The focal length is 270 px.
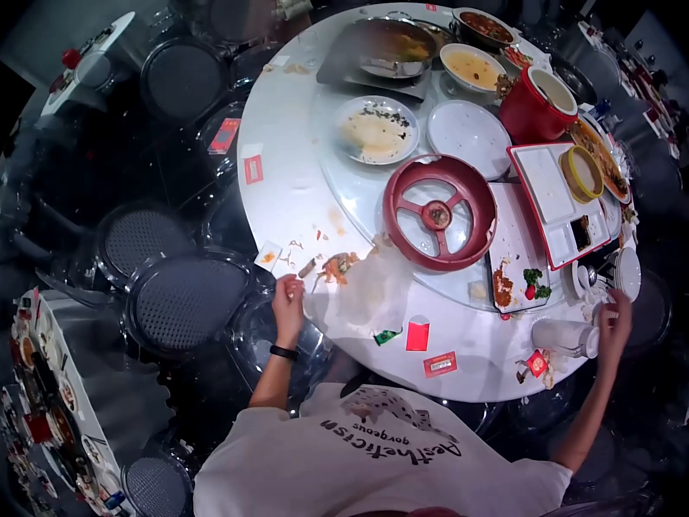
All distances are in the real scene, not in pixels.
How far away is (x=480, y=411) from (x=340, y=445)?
47.78 inches

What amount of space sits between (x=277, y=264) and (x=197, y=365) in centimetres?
134.6

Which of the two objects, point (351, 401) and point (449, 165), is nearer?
point (351, 401)

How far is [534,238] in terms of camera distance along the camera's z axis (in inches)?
24.11

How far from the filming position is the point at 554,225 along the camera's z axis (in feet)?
1.743

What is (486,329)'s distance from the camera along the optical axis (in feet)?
2.074

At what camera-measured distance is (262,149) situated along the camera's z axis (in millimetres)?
748

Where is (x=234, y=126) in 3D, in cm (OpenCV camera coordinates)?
(-54.7, -66.4, 112.1)

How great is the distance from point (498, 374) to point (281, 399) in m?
0.594

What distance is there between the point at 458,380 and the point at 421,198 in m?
0.513

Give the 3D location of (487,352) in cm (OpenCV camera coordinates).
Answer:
(39.8, 25.8, 62.1)

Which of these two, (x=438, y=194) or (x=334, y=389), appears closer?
(x=334, y=389)

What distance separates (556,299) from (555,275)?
0.247 feet

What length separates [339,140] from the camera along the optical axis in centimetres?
70.8

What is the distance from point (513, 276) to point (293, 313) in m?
0.568

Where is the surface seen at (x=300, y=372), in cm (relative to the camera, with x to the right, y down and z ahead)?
(-18.1, 46.8, 101.1)

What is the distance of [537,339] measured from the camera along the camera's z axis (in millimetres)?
612

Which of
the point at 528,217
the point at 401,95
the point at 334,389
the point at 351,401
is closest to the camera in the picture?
the point at 351,401

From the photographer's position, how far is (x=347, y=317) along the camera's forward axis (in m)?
0.651

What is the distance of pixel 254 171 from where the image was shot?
0.733m

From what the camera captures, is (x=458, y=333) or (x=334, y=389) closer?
(x=334, y=389)

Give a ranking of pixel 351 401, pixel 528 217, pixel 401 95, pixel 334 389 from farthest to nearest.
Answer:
pixel 401 95 > pixel 528 217 > pixel 334 389 > pixel 351 401

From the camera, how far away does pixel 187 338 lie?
72.5cm
